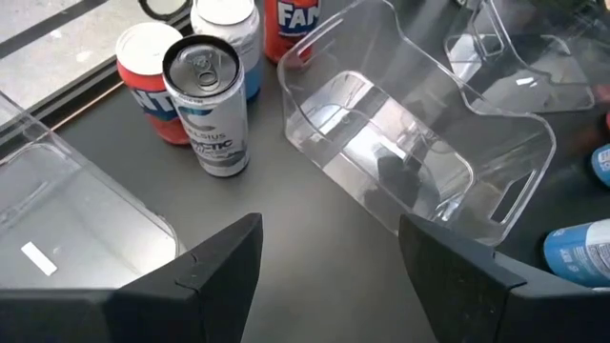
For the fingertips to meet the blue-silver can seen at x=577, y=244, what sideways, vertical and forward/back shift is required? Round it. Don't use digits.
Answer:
Right twenty-eight centimetres, down thirteen centimetres, forward nineteen centimetres.
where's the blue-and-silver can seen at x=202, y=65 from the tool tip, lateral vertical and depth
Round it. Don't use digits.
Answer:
Left nine centimetres, up five centimetres, forward fourteen centimetres.
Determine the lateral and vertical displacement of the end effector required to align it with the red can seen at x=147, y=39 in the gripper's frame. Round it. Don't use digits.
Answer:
Left fifteen centimetres, up seven centimetres.
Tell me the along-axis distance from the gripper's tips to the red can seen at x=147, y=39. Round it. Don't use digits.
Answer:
Eighteen centimetres.
